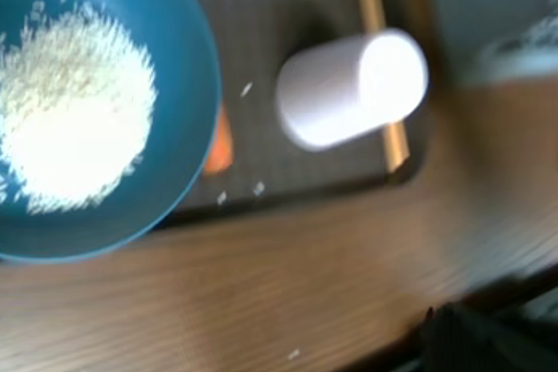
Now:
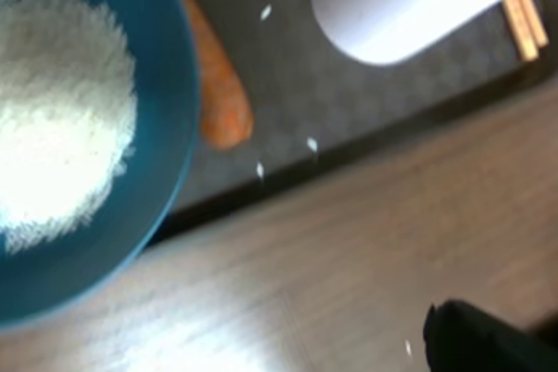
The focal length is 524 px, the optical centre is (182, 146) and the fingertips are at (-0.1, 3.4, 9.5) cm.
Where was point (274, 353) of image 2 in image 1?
[204, 340]
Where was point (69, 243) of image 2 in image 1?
[79, 217]
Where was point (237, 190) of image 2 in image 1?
[201, 208]
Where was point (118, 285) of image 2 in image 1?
[109, 257]
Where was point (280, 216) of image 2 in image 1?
[226, 235]
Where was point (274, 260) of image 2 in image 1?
[216, 267]
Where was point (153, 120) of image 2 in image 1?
[166, 139]
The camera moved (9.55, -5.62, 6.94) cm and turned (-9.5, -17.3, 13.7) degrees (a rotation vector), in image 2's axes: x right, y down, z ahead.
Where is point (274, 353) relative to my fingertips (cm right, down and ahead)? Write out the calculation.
Same point in image 1: (204, 340)
Lens distortion: small
Corrected for the turn = (204, 340) rotated by (9.5, 17.3, -13.7) degrees = (401, 226)
Shift in x = 401 - 274 = 127 px
Pixels from centre = 401 - 182 = 219 px
Depth = (focal length * move right - pixels from centre * move ahead) / shift = (524 * 9.55 - 219 * 6.94) / 127 = (5004.2 - 1519.86) / 127 = 3484.34 / 127 = 27.4 cm
Right of the camera = (x - centre x) * depth / focal length = (274 - 182) * 27.4 / 524 = 4.8 cm
Down from the camera = (y - centre y) * depth / focal length = (353 - 146) * 27.4 / 524 = 10.8 cm
From the fingertips = (right, down, depth) - fingertips = (4.8, 10.8, 27.4) - (-0.1, 3.4, 9.5) = (4.9, 7.4, 17.9) cm
Between the fingers? no
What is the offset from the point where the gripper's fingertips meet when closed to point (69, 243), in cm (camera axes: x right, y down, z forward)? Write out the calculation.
Same point in image 1: (79, 217)
Lens distortion: small
Corrected for the turn = (79, 217) rotated by (9.5, 17.3, -13.7) degrees = (247, 133)
Shift in x = 247 - 69 = 178 px
Pixels from centre = 247 - 182 = 65 px
Depth = (focal length * move right - pixels from centre * move ahead) / shift = (524 * 9.55 - 65 * 6.94) / 178 = (5004.2 - 451.1) / 178 = 4553.1 / 178 = 25.6 cm
Right of the camera = (x - centre x) * depth / focal length = (69 - 182) * 25.6 / 524 = -5.5 cm
Down from the camera = (y - centre y) * depth / focal length = (243 - 146) * 25.6 / 524 = 4.7 cm
From the fingertips = (right, down, depth) - fingertips = (-5.5, 4.7, 25.6) - (-0.1, 3.4, 9.5) = (-5.4, 1.3, 16.1) cm
Between the fingers? no
